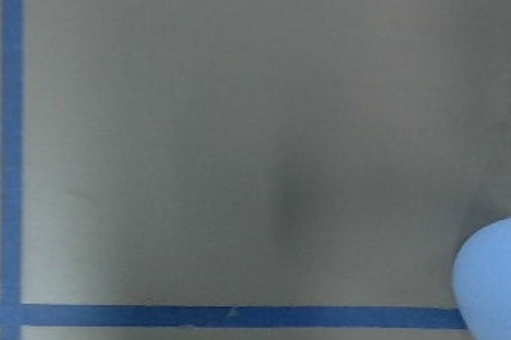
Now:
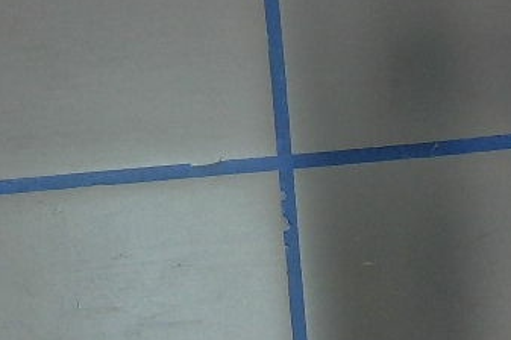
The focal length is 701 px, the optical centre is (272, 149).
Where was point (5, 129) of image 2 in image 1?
out of view
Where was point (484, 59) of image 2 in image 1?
[311, 198]
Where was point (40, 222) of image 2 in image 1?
out of view
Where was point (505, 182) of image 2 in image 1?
out of view
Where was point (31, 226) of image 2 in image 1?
out of view
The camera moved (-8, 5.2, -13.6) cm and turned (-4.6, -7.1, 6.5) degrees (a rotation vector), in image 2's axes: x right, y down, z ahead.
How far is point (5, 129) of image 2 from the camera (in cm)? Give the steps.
Match in image 1: out of view, so can't triangulate
Depth ≈ 47.6 cm
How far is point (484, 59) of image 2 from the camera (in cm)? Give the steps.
Match in image 1: (311, 198)
Lens distortion: small
With the camera's turn undone = (311, 198) rotated by (4.6, 7.1, -6.5) degrees = (401, 132)
Shift in x = 401 − 484 = -83 px
Pixels from centre = 401 − 272 = 129 px
Depth = (focal length × move right − pixels from centre × move ahead) ÷ shift = (701 × (-8) − 129 × (-13.6)) ÷ (-83) = (-5608 − (-1754.4)) ÷ (-83) = -3853.6 ÷ (-83) = 46.4 cm
